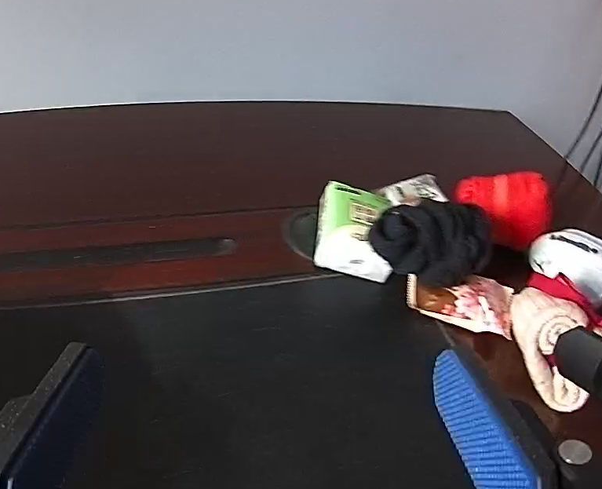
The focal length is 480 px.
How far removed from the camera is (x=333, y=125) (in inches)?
19.57

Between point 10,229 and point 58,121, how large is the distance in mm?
162

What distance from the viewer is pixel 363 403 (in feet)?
0.826

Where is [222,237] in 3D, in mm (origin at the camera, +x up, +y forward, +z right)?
(5, 333, -55)

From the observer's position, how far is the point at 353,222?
32.3cm

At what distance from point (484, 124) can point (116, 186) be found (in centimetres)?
47.1

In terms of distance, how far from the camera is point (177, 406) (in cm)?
22.9

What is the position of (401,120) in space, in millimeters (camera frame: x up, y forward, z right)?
(144, 540, 119)

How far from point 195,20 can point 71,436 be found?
0.428 m

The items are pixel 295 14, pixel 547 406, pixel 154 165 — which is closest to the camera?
pixel 547 406

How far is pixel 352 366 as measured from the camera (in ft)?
0.888

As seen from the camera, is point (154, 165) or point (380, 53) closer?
point (154, 165)

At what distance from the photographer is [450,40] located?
1.763 feet

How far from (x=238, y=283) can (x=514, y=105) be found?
1.800 ft

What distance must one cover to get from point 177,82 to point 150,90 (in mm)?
30

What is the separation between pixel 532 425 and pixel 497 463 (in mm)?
10

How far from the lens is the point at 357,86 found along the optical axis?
1.771 feet

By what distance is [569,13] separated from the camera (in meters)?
0.565

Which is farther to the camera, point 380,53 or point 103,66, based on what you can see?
point 380,53

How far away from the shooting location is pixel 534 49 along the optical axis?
0.587m

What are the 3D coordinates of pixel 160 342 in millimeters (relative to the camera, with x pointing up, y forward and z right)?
(-56, 256, -78)

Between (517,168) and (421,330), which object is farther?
(517,168)

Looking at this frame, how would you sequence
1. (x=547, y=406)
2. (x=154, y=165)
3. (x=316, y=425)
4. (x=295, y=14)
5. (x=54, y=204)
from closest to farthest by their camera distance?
1. (x=316, y=425)
2. (x=547, y=406)
3. (x=54, y=204)
4. (x=154, y=165)
5. (x=295, y=14)
